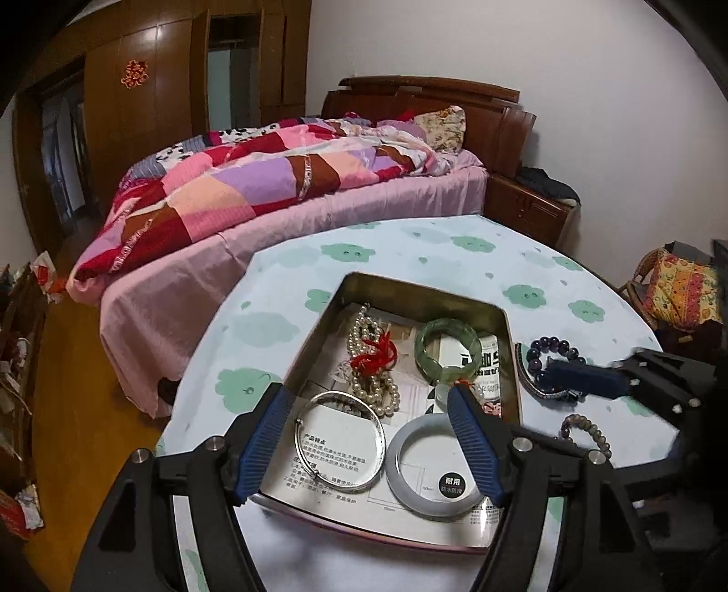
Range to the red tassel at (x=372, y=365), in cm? 20.2 centimetres
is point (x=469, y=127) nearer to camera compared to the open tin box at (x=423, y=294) no
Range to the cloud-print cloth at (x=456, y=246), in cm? 38.1 centimetres
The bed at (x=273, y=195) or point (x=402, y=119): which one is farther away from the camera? point (x=402, y=119)
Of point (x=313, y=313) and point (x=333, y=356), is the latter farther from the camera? no
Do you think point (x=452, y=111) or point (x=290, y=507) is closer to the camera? point (x=290, y=507)
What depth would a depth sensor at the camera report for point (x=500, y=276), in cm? 34.1 centimetres
